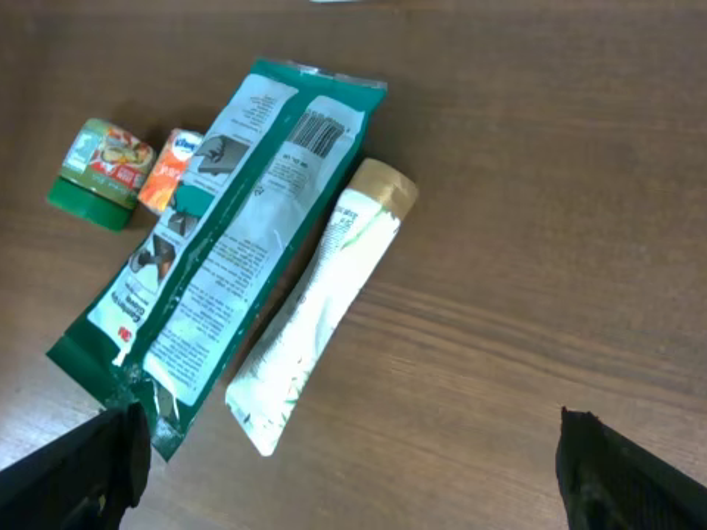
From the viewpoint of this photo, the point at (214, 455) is 366 mm away.
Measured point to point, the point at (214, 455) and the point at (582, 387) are 269 mm apart.
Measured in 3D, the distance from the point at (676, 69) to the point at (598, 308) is 178 mm.
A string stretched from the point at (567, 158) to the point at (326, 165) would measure 171 mm.
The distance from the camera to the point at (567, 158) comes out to 341 mm.
